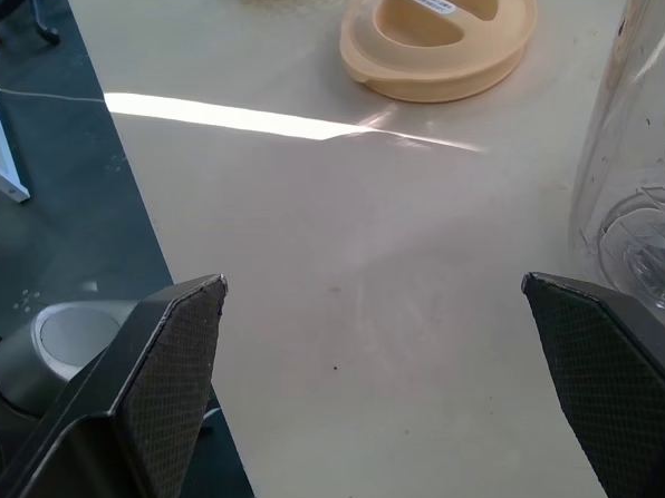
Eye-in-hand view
Ranking the spot at (615,402) and the spot at (443,329) by depth, the farther comes out as the spot at (443,329).
The depth of the spot at (421,27) is 291 mm.
The image puts the spot at (565,340) at a depth of 84 mm.
Straight-line distance, the spot at (615,402) to the spot at (565,340): 17 mm.
Seen from the camera, of the spot at (183,22) and the spot at (161,181) the further one is the spot at (183,22).
The range from the camera to the spot at (643,488) is 62 mm.
